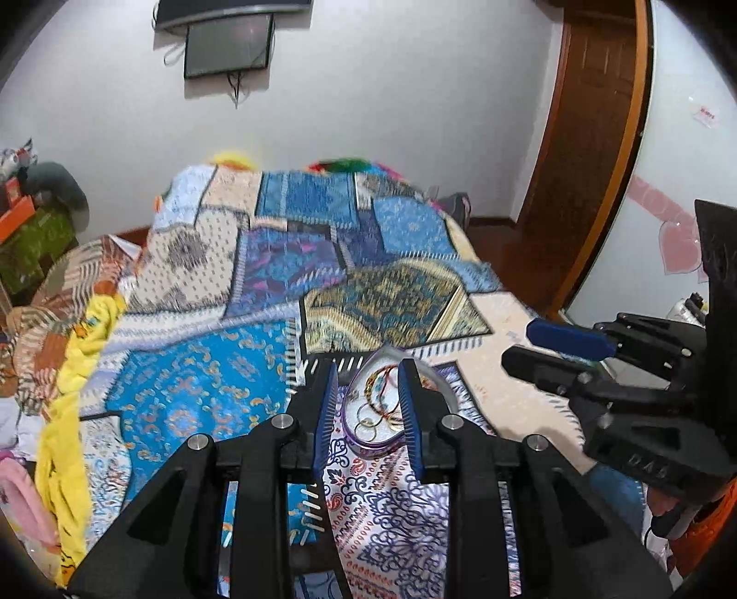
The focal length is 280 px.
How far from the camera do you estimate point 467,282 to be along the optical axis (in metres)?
0.418

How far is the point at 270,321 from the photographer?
0.335 meters

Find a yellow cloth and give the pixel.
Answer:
(69, 415)

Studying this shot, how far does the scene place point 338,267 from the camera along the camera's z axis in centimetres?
44.5

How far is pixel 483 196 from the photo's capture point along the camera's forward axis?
1.934 metres

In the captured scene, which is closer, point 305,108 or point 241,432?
point 241,432

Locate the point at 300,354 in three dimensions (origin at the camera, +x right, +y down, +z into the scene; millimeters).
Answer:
(-71, 59, 282)

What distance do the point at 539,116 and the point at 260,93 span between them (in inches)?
75.58

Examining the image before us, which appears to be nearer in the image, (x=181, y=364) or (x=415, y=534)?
(x=415, y=534)

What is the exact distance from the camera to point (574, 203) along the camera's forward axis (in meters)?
1.472

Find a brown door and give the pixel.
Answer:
(590, 138)

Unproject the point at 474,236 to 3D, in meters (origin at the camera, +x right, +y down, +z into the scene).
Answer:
(0.775, -0.445, 1.962)

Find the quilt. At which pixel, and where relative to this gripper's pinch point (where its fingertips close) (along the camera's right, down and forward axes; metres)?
(194,392), offset (-0.182, 0.064, 0.111)

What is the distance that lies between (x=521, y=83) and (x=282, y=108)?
5.230ft

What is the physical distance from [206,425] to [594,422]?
0.296m

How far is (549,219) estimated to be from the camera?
171.8 cm

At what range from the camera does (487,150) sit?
1655 millimetres

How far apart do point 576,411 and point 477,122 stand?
1929mm

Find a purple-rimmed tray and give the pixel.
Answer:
(369, 449)

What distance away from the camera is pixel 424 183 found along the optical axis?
5.587ft

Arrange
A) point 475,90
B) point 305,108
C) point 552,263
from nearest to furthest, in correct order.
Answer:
point 305,108 < point 475,90 < point 552,263
